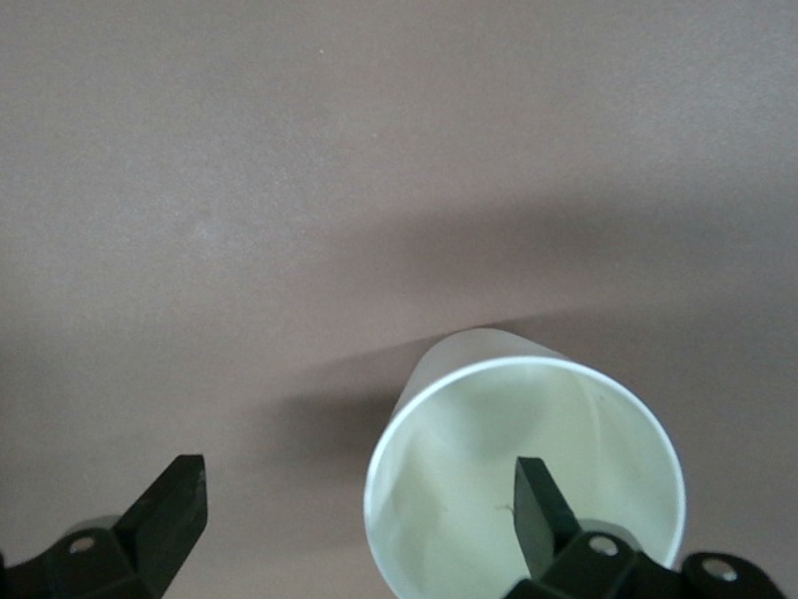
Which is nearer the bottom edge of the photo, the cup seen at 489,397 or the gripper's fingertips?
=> the gripper's fingertips
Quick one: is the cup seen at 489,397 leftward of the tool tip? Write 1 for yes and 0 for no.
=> 0
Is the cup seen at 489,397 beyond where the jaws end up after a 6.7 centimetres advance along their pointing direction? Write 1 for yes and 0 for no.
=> 0
